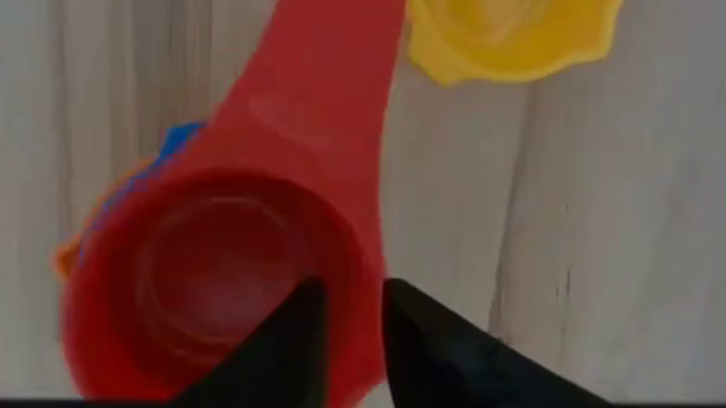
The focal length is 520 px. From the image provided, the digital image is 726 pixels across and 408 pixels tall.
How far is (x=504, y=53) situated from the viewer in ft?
0.534

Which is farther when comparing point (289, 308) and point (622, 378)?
point (622, 378)

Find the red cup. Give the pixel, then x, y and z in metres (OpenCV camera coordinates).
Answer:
(221,268), at (-0.037, 0.017, 0.132)

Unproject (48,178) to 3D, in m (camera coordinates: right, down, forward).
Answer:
(-0.111, -0.009, 0.174)

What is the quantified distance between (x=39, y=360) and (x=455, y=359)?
18.9 cm

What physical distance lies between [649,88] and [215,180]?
16.7cm

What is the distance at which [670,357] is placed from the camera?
24.0 centimetres

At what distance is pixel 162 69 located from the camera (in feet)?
0.561

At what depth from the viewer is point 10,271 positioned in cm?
18.0

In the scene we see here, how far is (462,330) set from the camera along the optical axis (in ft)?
0.266

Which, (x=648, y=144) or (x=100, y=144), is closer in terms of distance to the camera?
(x=100, y=144)

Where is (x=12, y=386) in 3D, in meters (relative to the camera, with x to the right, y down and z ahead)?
(-0.140, 0.073, 0.193)

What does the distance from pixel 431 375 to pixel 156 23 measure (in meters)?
0.146

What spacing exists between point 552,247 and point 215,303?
14.0cm

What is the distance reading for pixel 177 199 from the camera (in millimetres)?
122

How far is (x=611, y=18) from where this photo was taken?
15.8 centimetres

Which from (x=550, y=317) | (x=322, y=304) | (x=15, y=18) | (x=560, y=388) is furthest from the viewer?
(x=550, y=317)

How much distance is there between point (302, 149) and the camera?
122mm
